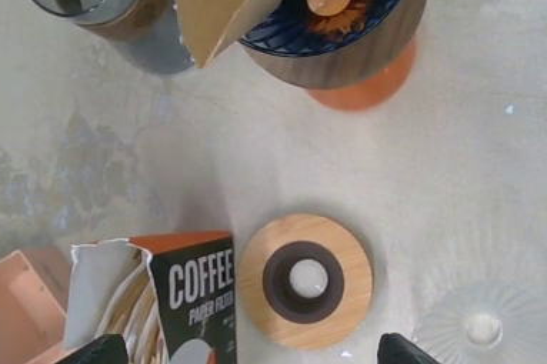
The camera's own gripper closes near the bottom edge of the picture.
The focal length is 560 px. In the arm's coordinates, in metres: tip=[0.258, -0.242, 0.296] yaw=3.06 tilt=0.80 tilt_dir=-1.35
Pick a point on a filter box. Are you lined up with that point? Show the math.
Filter box: at (200, 339)
Where the gripper would land if it went straight down: (370, 267)
Offset right in the picture ≈ -0.109 m
Offset up in the picture ≈ -0.048 m
Picture right, in the arm's axes = (cos(yaw), sin(yaw)) = (cos(3.06), sin(3.06)) = (-0.997, 0.082)
Picture up, in the arm's axes = (-sin(yaw), cos(yaw)) = (-0.082, -0.997)
Move = offset right × picture right + offset up × picture up = -0.109 × (-0.997, 0.082) + (-0.048) × (-0.082, -0.997) = (0.113, 0.039) m
Goal = tip + move = (0.258, -0.242) + (0.113, 0.039) = (0.371, -0.203) m
Length of the move = √(0.113² + 0.039²) = 0.120 m
Lined up (within 0.02 m)? 0.120 ≥ 0.02, so no
